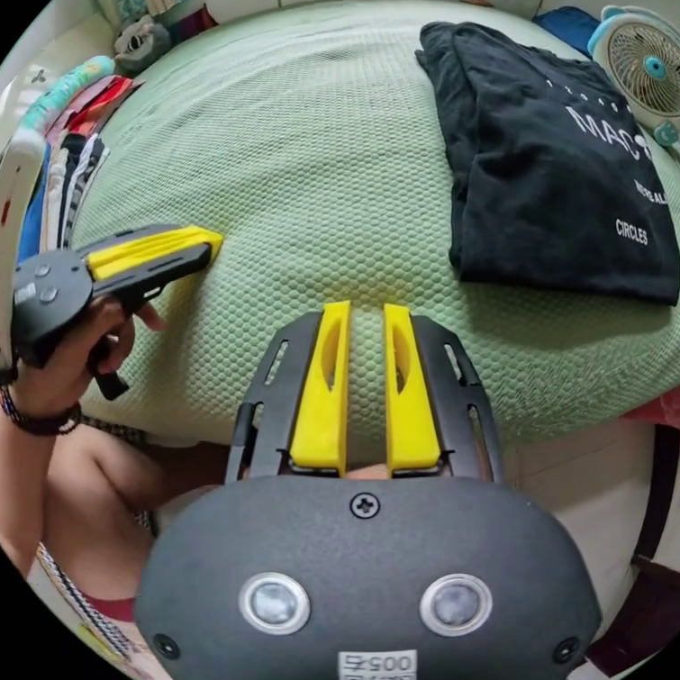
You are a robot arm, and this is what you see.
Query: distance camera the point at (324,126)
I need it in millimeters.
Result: 213 millimeters
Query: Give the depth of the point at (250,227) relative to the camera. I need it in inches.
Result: 8.0 inches
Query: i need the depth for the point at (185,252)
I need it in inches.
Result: 7.1 inches
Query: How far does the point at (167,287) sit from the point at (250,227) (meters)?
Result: 0.100 meters
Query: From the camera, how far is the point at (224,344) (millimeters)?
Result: 190 millimeters
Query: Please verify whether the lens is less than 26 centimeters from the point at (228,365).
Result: Yes
